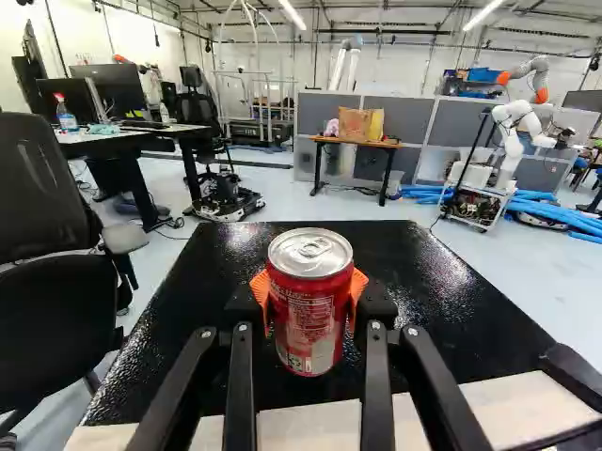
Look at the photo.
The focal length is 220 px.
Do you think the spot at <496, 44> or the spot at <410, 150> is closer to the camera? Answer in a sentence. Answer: Checking the spot at <496, 44> against the spot at <410, 150>, the one with less depth is the spot at <410, 150>.
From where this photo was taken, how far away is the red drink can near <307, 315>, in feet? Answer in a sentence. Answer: Looking through the camera, the red drink can near <307, 315> is about 0.5 feet away.
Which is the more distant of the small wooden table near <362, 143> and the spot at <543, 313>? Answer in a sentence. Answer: For the small wooden table near <362, 143> versus the spot at <543, 313>, the deeper object is the small wooden table near <362, 143>.
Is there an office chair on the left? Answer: Yes, there is a black office chair on the left.
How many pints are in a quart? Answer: There are two pints in a quart.
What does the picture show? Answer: A gripper with orange pads holds a red drink can over a black tabletop in a robotics lab with desks, chairs and robot arms in the background.
